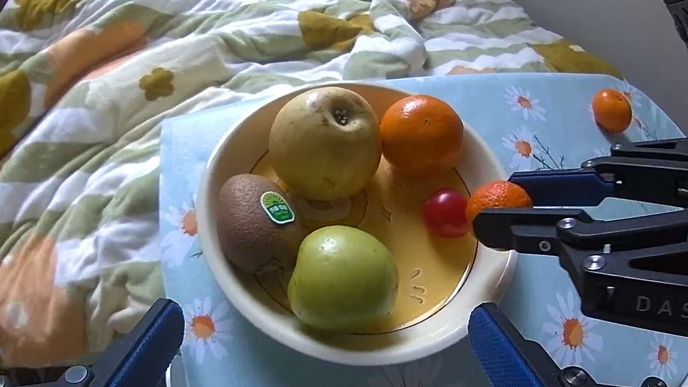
Up or down in the image: which way must the green apple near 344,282 move to reach the orange near 423,133?
Up.
To put the orange near 423,133 at the bowl near 447,277, which way in the frame must it move? Answer with up or down.
Down.
With the gripper fingers opening to 3.1 inches, is the kiwi too wide to fit between them? (Y/N)
N.
